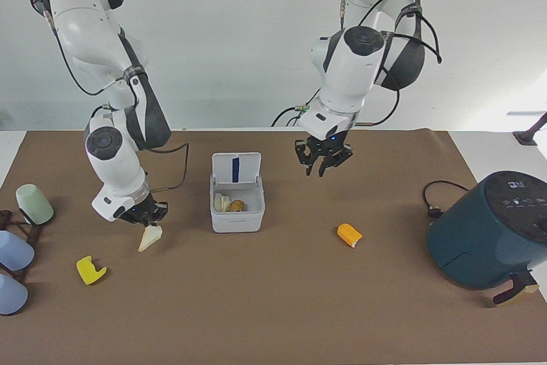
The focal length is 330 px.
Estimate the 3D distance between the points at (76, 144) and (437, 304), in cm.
123.9
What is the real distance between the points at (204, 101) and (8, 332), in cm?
146.4
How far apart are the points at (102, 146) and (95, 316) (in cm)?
48.2
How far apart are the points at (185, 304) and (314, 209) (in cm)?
49.0
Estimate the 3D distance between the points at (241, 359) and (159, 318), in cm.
22.6
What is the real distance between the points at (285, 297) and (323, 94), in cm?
52.5
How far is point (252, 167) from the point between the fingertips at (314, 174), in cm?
18.3
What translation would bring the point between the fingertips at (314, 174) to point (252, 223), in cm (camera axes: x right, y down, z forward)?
-14.9, 13.6, 10.4
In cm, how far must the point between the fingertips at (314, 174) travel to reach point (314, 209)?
23.5
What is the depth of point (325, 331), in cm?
83.5
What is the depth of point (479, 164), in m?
1.175
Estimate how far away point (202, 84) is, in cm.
182.2
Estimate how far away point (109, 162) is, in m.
0.604
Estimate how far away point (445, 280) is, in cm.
91.6
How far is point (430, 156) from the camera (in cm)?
118.9
